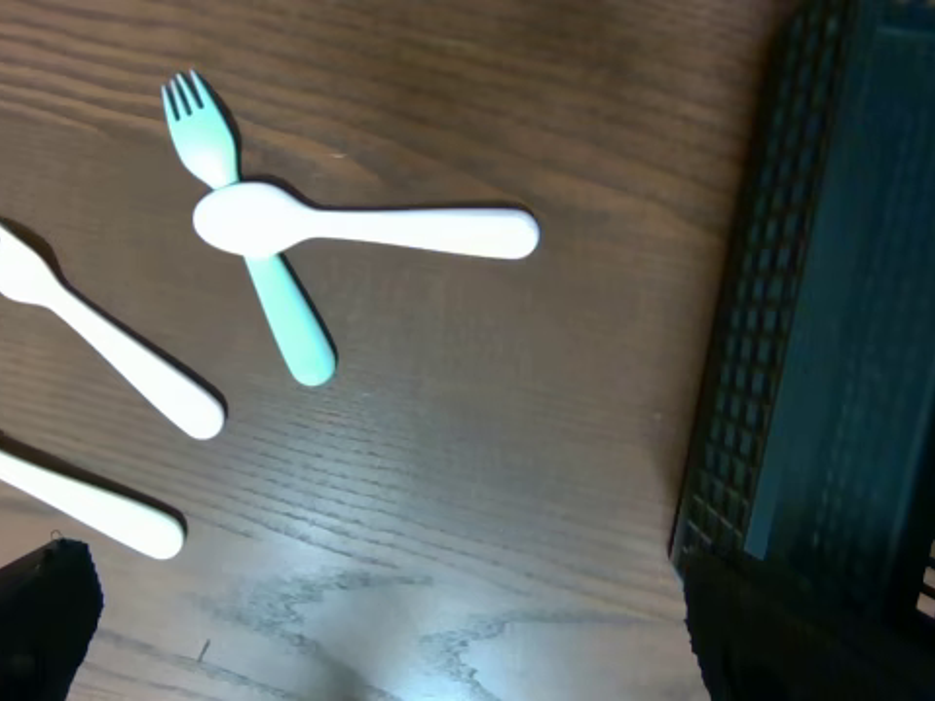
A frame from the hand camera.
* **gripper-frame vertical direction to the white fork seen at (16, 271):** Down
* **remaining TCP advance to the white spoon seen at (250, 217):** 9 inches
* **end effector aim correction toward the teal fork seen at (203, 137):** Left by 3 inches, up by 1 inch
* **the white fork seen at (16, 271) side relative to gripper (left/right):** Left
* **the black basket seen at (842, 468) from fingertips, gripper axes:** Right by 8 inches, down by 4 inches, forward by 6 inches
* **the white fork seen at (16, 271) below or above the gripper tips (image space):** Above
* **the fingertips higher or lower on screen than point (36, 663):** Higher
